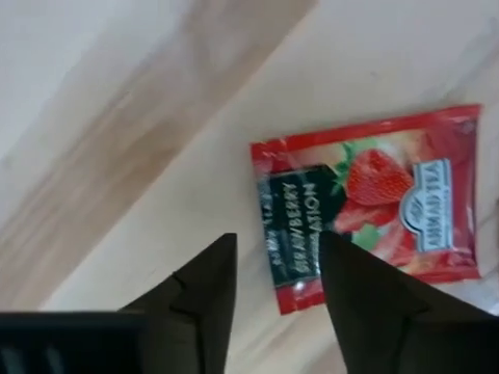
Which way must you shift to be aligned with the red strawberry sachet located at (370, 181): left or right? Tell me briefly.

Right for the red strawberry sachet located at (370, 181).

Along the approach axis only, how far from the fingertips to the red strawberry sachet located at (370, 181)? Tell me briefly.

Roughly 0.9 cm.

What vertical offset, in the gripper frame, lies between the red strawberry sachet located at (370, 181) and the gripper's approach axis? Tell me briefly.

A correction of 2.0 cm up.

